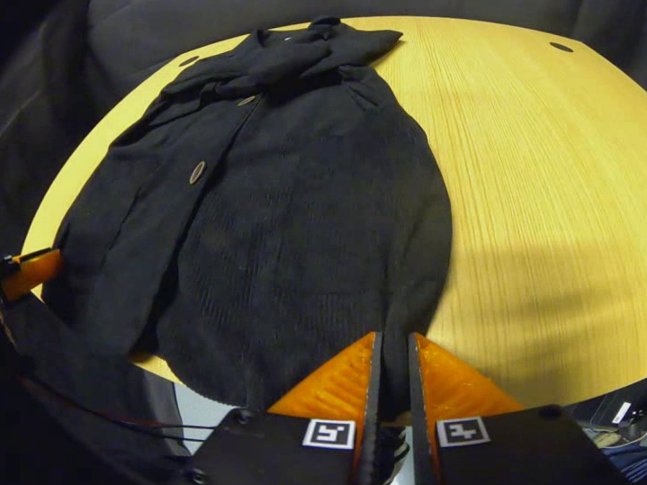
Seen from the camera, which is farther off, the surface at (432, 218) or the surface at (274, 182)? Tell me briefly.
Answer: It's the surface at (274, 182).
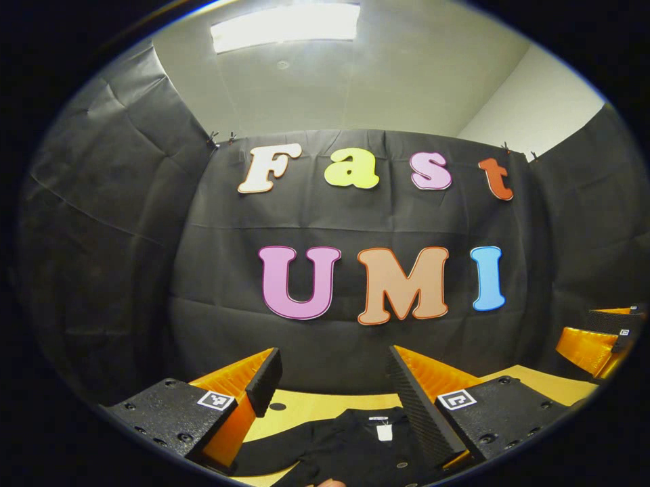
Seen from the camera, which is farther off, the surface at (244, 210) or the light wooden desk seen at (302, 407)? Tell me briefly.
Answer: It's the surface at (244, 210).
